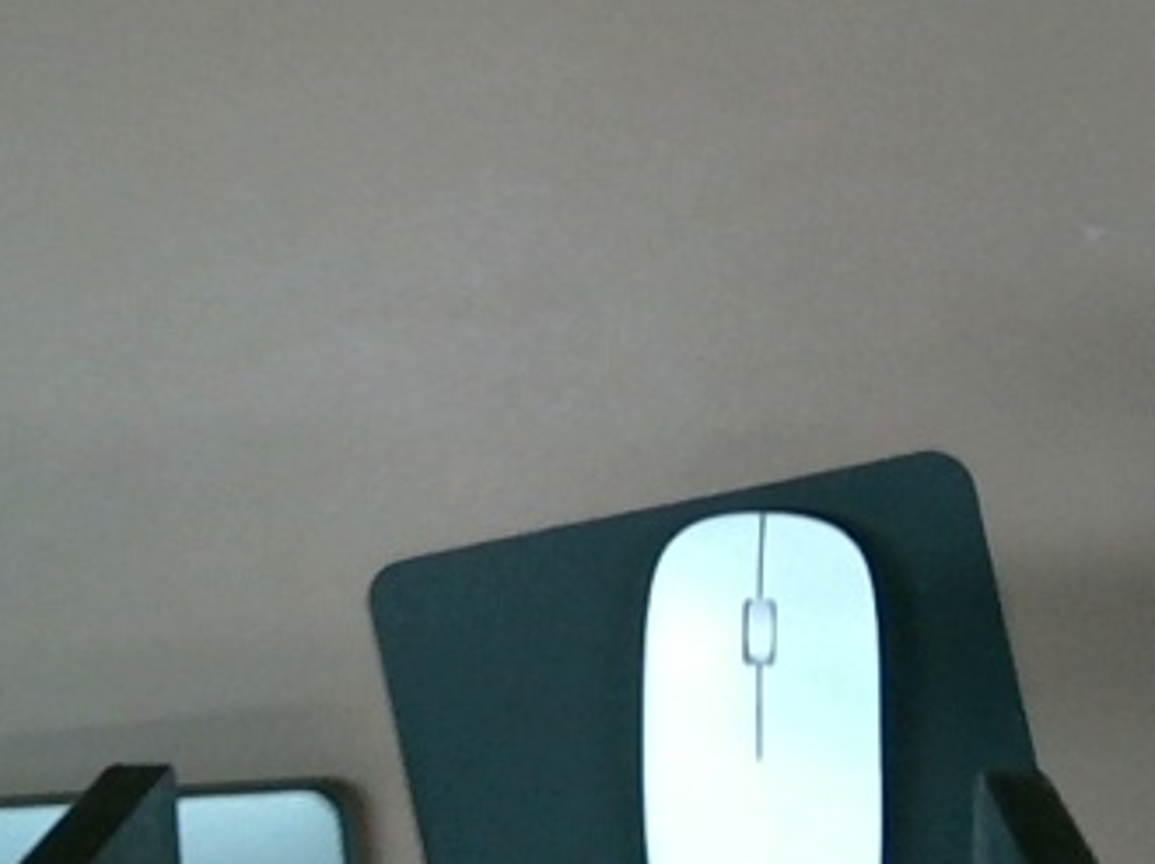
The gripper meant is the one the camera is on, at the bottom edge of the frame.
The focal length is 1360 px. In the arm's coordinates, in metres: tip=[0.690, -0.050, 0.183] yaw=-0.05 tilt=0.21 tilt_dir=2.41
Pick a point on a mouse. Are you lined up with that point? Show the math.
Mouse: at (764, 673)
Spot straight below the gripper: (736, 617)
Offset right in the picture ≈ 0.007 m
Offset up in the picture ≈ -0.013 m
Picture right, in the arm's axes = (cos(yaw), sin(yaw)) = (cos(-0.05), sin(-0.05)) = (0.999, -0.050)
Picture up, in the arm's axes = (-sin(yaw), cos(yaw)) = (0.050, 0.999)
Move = offset right * picture right + offset up * picture up = 0.007 * (0.999, -0.050) + (-0.013) * (0.050, 0.999) = (0.006, -0.013) m
New position = tip + move = (0.690, -0.050) + (0.006, -0.013) = (0.696, -0.063) m
Distance to move = sqrt(0.006^2 + (-0.013)^2) = 0.014 m
Lined up (within 0.02 m)? 0.014 < 0.02, so yes
